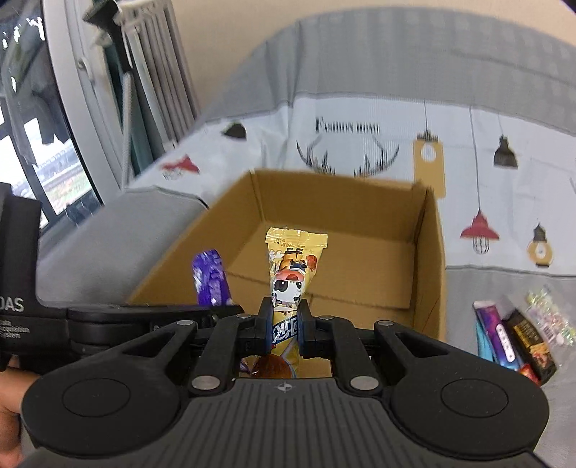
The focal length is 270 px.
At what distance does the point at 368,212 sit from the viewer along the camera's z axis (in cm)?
38.2

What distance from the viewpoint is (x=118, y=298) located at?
257 millimetres

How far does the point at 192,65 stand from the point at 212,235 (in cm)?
85.0

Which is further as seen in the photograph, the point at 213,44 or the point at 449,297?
the point at 213,44

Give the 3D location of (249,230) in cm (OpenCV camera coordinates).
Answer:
(-6.3, -2.2, 43.8)

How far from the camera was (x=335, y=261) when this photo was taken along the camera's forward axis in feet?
1.26

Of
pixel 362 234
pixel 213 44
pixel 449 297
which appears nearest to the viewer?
pixel 449 297

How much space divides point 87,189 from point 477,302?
8.449 feet

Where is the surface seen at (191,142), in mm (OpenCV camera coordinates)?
(-194, -204, 494)

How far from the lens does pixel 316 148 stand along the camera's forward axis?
1.578 feet

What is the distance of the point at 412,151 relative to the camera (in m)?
0.43

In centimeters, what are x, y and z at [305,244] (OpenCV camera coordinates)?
(1.0, 0.0, 15.8)

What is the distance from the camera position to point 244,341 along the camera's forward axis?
90 mm

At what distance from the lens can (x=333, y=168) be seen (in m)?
0.47

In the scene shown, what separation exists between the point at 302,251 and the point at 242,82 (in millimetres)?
599

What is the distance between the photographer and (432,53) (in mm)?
393

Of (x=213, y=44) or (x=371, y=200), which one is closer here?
(x=371, y=200)

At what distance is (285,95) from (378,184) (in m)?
0.32

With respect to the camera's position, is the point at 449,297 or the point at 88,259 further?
the point at 449,297

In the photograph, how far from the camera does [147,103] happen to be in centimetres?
64.8

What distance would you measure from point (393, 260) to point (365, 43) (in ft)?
1.50

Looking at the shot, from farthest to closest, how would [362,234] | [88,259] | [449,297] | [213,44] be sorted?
[213,44], [362,234], [449,297], [88,259]

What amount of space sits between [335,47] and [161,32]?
0.67 metres
